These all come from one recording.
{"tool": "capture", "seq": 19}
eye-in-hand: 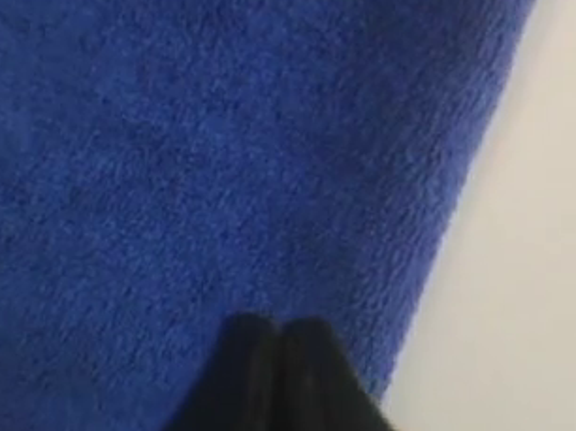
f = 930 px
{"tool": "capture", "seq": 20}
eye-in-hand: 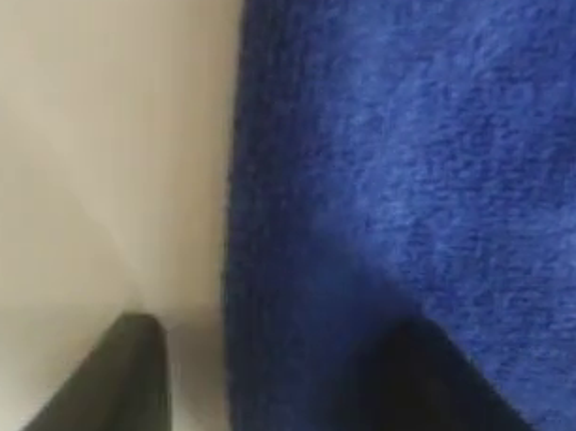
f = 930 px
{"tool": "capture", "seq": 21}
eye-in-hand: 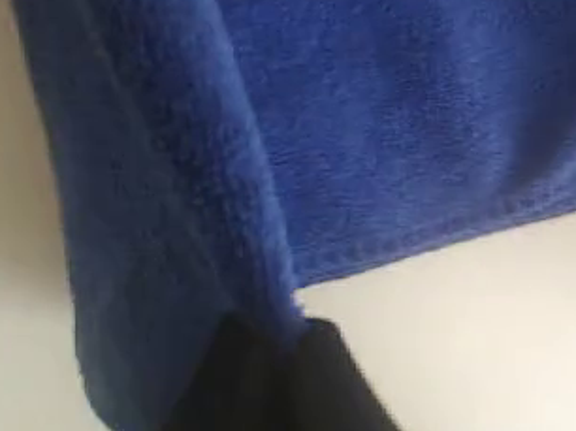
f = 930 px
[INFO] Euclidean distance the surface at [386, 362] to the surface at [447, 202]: 0.042 meters.
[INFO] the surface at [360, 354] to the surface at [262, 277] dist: 0.101 meters.
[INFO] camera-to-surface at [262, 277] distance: 0.124 meters.
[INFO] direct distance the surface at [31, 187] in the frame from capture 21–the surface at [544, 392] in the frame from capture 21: 0.139 meters.
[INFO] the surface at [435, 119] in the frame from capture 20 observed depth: 0.107 meters.
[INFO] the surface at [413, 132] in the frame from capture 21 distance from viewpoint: 0.200 meters.
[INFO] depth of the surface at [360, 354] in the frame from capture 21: 0.220 meters.
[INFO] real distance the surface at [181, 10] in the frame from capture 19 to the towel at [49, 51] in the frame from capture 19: 0.023 meters.
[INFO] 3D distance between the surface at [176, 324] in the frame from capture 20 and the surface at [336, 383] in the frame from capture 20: 0.022 meters.
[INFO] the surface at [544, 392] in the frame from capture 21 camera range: 0.241 meters.
